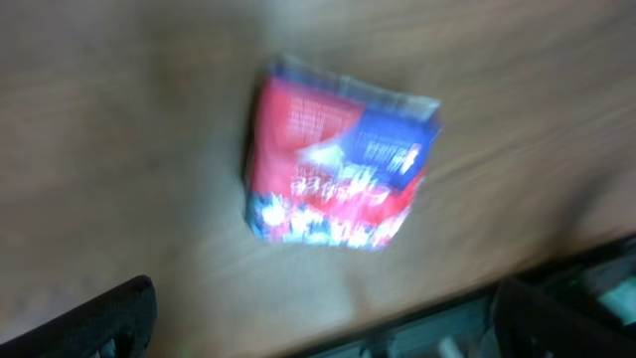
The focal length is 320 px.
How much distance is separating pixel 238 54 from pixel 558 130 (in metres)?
0.324

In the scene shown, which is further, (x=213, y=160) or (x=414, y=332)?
(x=414, y=332)

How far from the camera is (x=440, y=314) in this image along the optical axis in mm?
428

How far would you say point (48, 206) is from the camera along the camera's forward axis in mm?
259

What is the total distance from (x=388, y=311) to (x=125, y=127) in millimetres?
354

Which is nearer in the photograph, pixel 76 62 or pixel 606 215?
pixel 76 62

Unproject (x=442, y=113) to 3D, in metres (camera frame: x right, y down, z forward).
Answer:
(0.113, -0.061, 0.295)

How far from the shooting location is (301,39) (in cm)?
24.1

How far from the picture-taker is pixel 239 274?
0.333 m

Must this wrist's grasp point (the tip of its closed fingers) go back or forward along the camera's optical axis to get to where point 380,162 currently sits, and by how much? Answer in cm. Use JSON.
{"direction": "forward", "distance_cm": 13.9}

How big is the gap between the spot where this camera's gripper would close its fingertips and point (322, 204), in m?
0.147

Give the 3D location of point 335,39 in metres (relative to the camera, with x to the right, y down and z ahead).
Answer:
(0.012, -0.108, 0.246)

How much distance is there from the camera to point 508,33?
10.69 inches

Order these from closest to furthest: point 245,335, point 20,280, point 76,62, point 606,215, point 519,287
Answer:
point 519,287 → point 76,62 → point 20,280 → point 245,335 → point 606,215

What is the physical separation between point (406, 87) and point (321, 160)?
0.361ft

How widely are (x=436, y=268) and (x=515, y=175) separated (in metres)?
0.140

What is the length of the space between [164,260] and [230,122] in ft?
0.495

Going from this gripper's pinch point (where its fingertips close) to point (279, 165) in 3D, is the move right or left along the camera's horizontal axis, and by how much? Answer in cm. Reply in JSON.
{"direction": "left", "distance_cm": 2.7}

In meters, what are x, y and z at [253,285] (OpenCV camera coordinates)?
(-0.070, 0.113, 0.344)

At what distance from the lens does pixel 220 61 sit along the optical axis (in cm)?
23.7

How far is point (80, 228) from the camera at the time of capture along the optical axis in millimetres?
274

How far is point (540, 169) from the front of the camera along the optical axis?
0.350 meters

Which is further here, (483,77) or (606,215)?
(606,215)

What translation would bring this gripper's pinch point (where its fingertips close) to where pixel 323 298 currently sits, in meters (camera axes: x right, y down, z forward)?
(0.006, 0.104, 0.280)

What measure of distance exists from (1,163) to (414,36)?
0.330 metres

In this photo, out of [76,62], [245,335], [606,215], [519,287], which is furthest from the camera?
[606,215]

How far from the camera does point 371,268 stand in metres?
0.367
